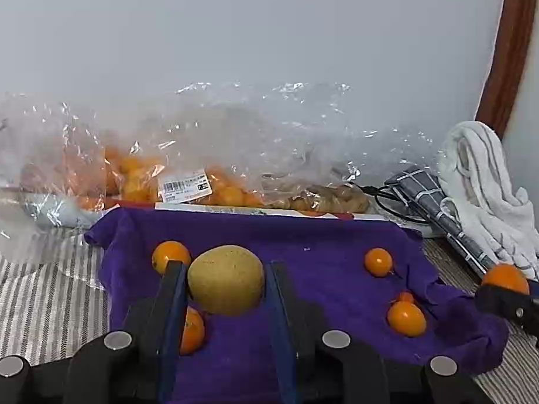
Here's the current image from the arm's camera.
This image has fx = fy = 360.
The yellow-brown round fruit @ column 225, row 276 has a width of 2.4 centimeters.
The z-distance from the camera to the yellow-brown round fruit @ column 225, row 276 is 10.9 centimeters.
